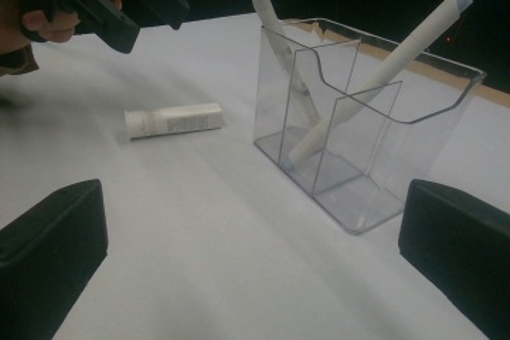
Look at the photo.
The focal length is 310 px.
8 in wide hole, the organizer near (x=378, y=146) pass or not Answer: Yes
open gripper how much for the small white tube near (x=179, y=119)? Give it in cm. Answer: 2.2 cm
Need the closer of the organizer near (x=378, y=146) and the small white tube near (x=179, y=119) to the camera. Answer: The organizer
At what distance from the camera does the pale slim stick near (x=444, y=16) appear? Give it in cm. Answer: 16.5 cm
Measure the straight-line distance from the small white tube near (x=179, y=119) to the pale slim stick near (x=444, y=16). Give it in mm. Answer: 200 mm
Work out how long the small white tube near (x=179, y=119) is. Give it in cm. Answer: 8.7 cm
